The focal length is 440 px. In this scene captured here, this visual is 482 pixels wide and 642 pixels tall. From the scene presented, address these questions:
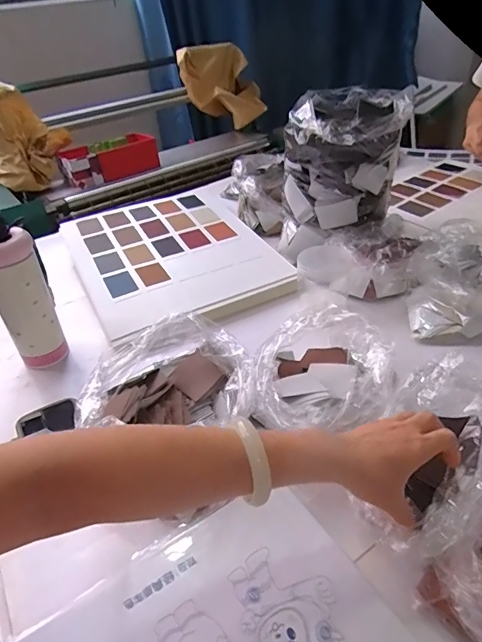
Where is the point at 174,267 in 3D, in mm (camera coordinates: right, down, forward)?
(-125, -102, 827)

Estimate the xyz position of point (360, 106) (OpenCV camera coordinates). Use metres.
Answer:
(0.188, -0.339, 0.694)

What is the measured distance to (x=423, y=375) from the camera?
500 millimetres

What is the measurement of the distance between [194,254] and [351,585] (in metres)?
0.627

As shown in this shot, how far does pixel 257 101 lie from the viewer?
1544 millimetres

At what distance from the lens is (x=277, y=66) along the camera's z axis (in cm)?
212.9

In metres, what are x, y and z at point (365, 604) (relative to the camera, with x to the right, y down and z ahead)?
(0.106, 0.243, 0.375)

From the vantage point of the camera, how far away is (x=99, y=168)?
1.282 metres

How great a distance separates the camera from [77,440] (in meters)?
0.275

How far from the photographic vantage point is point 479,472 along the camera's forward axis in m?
0.407

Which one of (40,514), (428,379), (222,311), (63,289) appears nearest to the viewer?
(40,514)

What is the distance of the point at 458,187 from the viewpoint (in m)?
1.063

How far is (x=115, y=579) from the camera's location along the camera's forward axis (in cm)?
39.5

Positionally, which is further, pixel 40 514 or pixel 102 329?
pixel 102 329

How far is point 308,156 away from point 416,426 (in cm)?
51.7

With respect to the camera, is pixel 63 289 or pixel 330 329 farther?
pixel 63 289

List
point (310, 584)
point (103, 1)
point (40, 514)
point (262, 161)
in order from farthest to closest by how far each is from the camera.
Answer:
point (103, 1)
point (262, 161)
point (310, 584)
point (40, 514)

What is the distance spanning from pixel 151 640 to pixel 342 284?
54.2 cm

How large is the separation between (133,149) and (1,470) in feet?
4.038

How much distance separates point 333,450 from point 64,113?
4.552 feet

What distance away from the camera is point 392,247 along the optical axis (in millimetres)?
716

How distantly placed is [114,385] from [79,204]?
2.785ft
